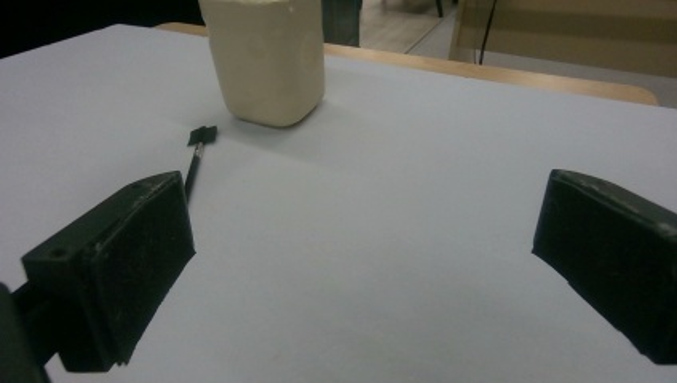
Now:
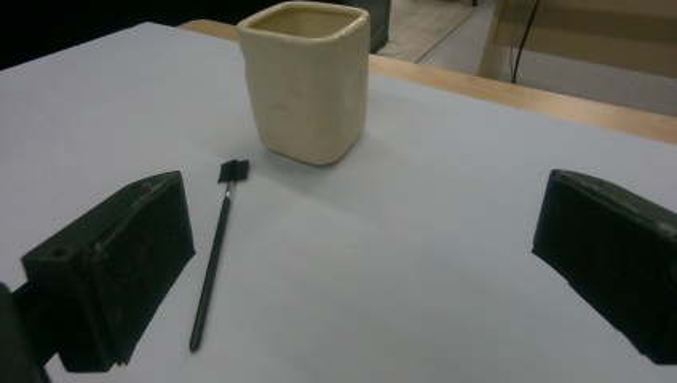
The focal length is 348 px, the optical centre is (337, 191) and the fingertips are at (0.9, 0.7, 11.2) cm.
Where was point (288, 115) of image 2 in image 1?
[249, 77]
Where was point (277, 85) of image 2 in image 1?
[237, 48]
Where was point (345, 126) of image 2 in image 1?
[304, 88]
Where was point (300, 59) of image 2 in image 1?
[257, 21]
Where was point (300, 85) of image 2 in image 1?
[258, 45]
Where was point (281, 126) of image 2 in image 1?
[245, 90]
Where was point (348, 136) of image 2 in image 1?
[308, 100]
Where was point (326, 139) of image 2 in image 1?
[287, 100]
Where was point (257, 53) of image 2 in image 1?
[218, 18]
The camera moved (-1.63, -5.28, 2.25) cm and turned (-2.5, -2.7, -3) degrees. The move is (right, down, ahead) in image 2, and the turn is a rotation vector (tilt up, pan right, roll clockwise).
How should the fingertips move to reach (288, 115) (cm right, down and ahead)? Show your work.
Same point in image 1: (249, 77)
Lens distortion: small
Without the rotation = (249, 77) rotated by (2.5, 2.7, 3) degrees = (272, 57)
Shift in y = 57 − 115 = -58 px
Pixels from centre = 57 − 191 = -134 px
Depth = (focal length × move down − pixels from centre × move ahead) ÷ shift = (348 × (-5.28) − (-134) × 2.25) ÷ (-58) = (-1837.44 − (-301.5)) ÷ (-58) = -1535.94 ÷ (-58) = 26.5 cm
Right of the camera = (x − centre x) × depth ÷ focal length = (288 − 337) × 26.5 ÷ 348 = -3.7 cm
Down from the camera = (y − centre y) × depth ÷ focal length = (115 − 191) × 26.5 ÷ 348 = -5.8 cm
Offset = (right, down, depth) − fingertips = (-3.7, -5.8, 26.5) − (0.9, 0.7, 11.2) = (-4.6, -6.5, 15.3) cm
Would closing now pinch that exact spot? no
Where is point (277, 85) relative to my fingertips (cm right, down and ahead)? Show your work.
Same point in image 1: (237, 48)
Lens distortion: small
Without the rotation = (237, 48) rotated by (2.5, 2.7, 3) degrees = (261, 27)
Shift in y = 27 − 85 = -58 px
Pixels from centre = 27 − 191 = -164 px
Depth = (focal length × move down − pixels from centre × move ahead) ÷ shift = (348 × (-5.28) − (-164) × 2.25) ÷ (-58) = (-1837.44 − (-369)) ÷ (-58) = -1468.44 ÷ (-58) = 25.3 cm
Right of the camera = (x − centre x) × depth ÷ focal length = (277 − 337) × 25.3 ÷ 348 = -4.4 cm
Down from the camera = (y − centre y) × depth ÷ focal length = (85 − 191) × 25.3 ÷ 348 = -7.7 cm
Offset = (right, down, depth) − fingertips = (-4.4, -7.7, 25.3) − (0.9, 0.7, 11.2) = (-5.3, -8.4, 14.1) cm
Would closing now pinch that exact spot? no
